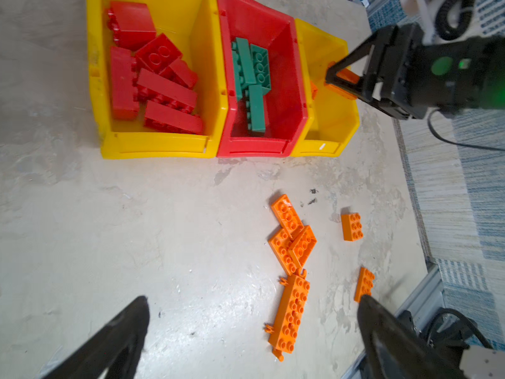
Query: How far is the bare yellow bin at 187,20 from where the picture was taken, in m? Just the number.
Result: 0.270
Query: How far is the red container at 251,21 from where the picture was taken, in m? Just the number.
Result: 0.289
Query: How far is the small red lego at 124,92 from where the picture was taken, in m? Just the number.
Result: 0.222
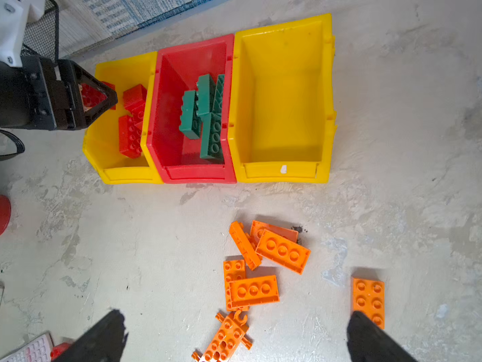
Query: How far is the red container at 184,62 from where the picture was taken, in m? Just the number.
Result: 0.346
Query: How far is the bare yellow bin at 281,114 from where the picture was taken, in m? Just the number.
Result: 0.344
